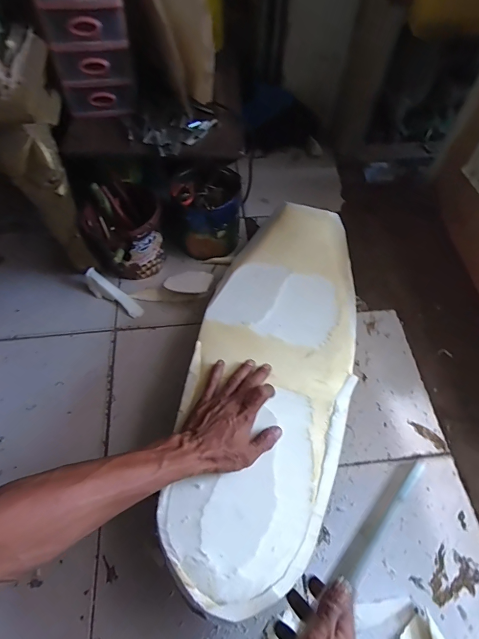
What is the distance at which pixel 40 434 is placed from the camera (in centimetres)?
62.5

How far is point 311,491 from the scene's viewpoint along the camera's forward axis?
47.9 cm

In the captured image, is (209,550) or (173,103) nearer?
(209,550)

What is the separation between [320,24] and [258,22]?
0.515 ft

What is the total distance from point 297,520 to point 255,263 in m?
0.419

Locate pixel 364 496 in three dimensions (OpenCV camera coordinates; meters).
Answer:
(0.204, 0.289, 0.598)

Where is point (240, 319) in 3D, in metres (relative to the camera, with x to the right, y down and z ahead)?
(0.002, -0.001, 0.623)

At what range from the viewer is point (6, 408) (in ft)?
2.103

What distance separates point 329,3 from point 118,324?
884 millimetres

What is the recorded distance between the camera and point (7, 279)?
0.779m

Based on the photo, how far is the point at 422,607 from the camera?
20.45 inches

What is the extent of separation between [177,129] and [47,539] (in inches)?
25.82

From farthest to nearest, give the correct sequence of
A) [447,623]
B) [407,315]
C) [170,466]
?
[407,315]
[447,623]
[170,466]

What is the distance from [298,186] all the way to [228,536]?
0.854m

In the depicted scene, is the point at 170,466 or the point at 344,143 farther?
the point at 344,143

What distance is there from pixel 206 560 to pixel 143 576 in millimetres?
173

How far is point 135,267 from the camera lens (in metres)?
0.756

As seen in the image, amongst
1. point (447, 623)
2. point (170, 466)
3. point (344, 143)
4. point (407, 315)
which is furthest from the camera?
point (344, 143)

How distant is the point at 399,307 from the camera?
782mm

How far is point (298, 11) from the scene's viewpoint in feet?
2.710

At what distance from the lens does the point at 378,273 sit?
0.825 m

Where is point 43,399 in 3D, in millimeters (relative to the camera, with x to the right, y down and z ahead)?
(-349, 142, 649)

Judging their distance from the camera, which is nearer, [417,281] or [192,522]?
[192,522]
